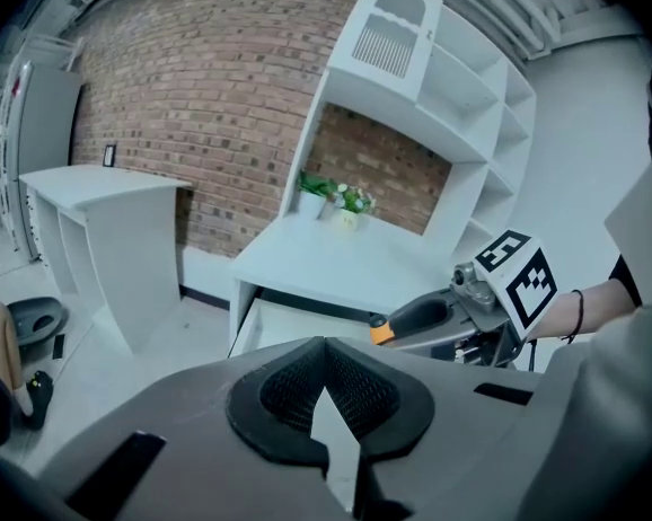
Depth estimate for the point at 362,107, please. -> 21.0 inches
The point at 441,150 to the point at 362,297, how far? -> 32.2 inches
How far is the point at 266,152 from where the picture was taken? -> 26.9 inches
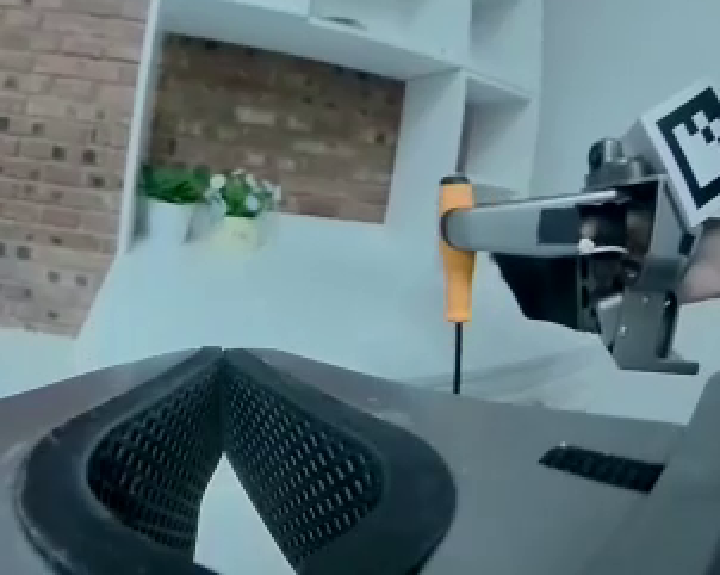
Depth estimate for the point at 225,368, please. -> 4.2 inches
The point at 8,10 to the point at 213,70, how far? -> 23.2 inches
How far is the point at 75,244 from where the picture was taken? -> 29.3 inches
